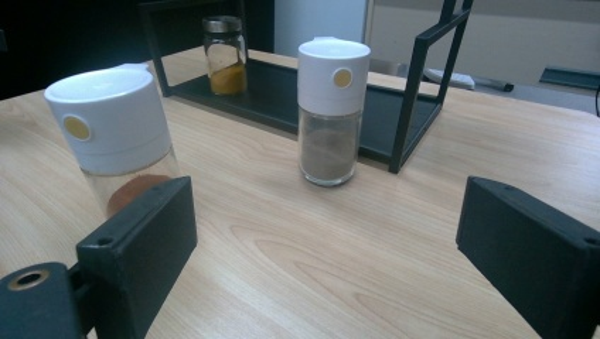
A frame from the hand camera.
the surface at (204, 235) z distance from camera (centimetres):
26.6
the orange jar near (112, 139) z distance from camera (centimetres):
18.5
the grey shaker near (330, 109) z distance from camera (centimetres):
27.0
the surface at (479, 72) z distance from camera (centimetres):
150.8
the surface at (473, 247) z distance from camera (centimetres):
9.2
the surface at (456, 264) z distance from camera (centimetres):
24.5
